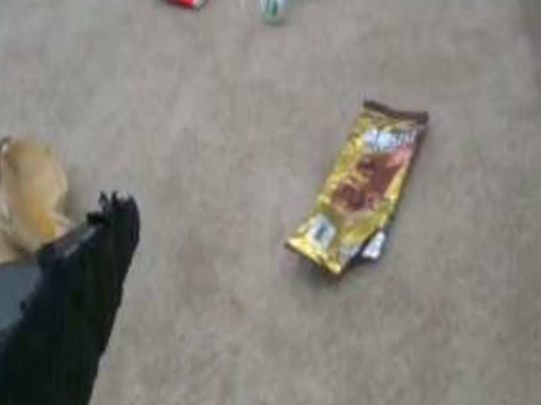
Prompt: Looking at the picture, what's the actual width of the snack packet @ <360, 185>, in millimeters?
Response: Around 74 millimeters across.

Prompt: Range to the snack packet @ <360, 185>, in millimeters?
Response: That's 604 millimeters.

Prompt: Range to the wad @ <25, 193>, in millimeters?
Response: Roughly 574 millimeters.

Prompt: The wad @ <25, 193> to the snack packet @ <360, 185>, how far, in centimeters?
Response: Roughly 32 centimeters.

